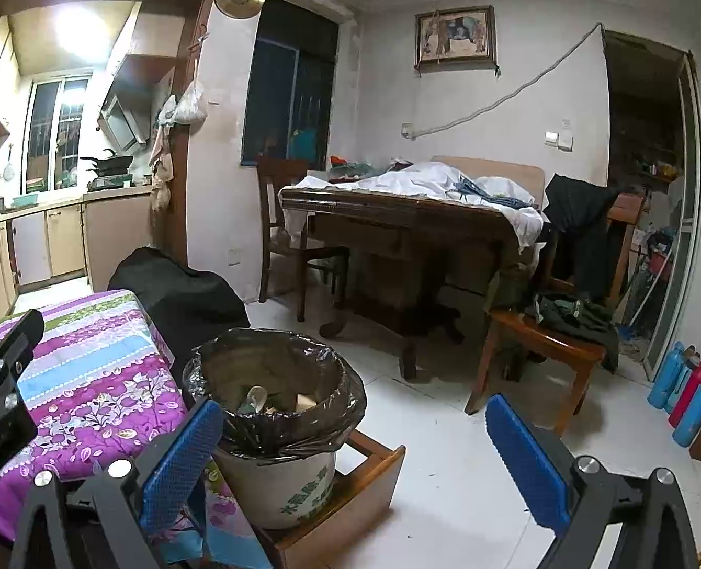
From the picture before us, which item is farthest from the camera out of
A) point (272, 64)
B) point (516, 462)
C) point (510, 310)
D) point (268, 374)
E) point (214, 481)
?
point (272, 64)

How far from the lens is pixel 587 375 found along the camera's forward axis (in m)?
0.70

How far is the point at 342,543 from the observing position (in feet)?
1.72

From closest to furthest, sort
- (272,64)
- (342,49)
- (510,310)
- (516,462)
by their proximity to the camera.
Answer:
(516,462)
(510,310)
(272,64)
(342,49)

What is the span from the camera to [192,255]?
5.446ft

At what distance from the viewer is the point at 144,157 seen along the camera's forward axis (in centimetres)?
198.3

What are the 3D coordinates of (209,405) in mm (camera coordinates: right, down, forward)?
(-49, 41, 98)

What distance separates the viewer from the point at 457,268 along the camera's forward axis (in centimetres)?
191.4

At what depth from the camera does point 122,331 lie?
0.46 metres

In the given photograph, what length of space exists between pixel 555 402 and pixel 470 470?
620mm

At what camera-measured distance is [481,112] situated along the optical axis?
5.401 feet

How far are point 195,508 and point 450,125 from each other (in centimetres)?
216.2

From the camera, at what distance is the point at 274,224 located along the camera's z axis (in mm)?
1989

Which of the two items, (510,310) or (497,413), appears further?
(510,310)

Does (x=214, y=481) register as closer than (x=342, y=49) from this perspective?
Yes

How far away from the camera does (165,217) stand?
163.9cm

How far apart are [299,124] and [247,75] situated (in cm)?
59.0

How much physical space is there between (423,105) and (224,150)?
131.0cm

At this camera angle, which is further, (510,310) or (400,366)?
(400,366)

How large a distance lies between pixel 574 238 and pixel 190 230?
1.84 meters

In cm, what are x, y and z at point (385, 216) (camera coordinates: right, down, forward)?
(10.0, -19.3, 90.1)

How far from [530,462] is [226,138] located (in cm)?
196.0

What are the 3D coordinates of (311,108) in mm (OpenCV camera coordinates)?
(-293, -1326, 2152)
